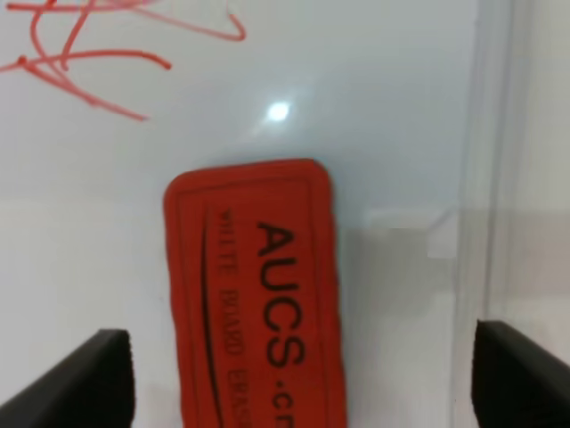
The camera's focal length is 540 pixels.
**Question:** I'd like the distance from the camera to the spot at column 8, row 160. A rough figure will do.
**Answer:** 19cm

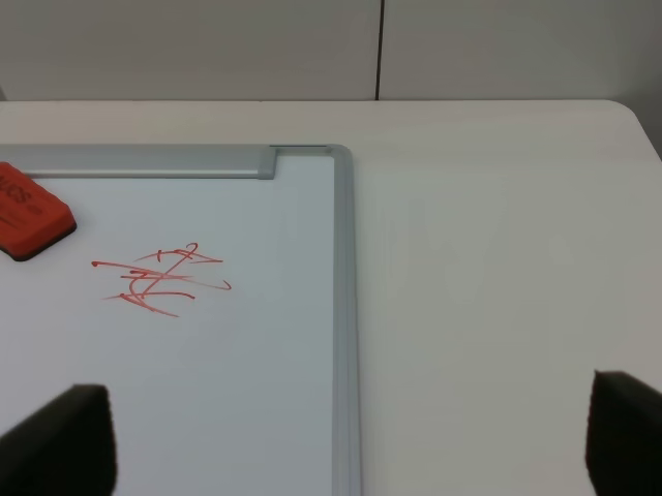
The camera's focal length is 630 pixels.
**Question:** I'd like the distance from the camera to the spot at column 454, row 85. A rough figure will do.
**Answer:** 61cm

